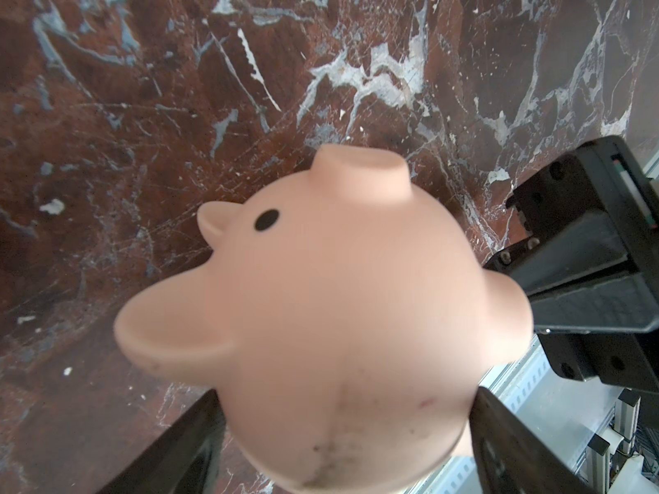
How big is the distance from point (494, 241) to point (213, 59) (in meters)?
0.231

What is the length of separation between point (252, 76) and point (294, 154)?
35 mm

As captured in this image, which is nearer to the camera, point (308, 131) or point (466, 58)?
point (308, 131)

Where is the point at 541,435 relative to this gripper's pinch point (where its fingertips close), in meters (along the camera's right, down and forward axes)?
(0.317, 0.219, 0.307)

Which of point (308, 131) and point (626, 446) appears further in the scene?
point (626, 446)

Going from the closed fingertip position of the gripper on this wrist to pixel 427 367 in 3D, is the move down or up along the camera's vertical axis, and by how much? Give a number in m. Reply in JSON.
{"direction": "up", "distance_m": 0.022}

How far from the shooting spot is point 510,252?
14.6cm

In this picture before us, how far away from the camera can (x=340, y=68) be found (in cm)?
13.9

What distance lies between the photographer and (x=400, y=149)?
0.166 m

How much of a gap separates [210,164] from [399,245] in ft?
0.316

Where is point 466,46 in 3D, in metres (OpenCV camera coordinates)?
(0.087, -0.118, 0.168)

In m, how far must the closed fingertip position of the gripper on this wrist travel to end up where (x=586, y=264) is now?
0.104

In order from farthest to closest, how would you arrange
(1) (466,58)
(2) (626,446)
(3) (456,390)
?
(2) (626,446), (1) (466,58), (3) (456,390)

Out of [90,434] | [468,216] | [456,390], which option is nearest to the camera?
[456,390]

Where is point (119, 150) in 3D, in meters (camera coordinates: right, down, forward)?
(-0.080, -0.035, 0.111)

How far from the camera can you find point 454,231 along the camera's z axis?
0.078m

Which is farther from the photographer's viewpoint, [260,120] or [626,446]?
[626,446]

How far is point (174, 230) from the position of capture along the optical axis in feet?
0.415

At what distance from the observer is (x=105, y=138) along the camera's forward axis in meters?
0.109

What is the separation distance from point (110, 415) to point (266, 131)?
142 millimetres

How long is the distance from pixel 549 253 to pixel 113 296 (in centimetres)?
18.0

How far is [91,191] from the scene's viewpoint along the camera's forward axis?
111mm

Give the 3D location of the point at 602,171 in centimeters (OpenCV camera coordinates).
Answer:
(11.5, -3.0, 10.9)

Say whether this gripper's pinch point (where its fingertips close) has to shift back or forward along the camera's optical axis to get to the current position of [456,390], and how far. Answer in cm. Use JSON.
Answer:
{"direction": "back", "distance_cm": 2.5}

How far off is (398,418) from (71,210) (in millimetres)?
132

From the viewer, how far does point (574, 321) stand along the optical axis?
100mm

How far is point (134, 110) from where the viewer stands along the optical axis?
11.0cm
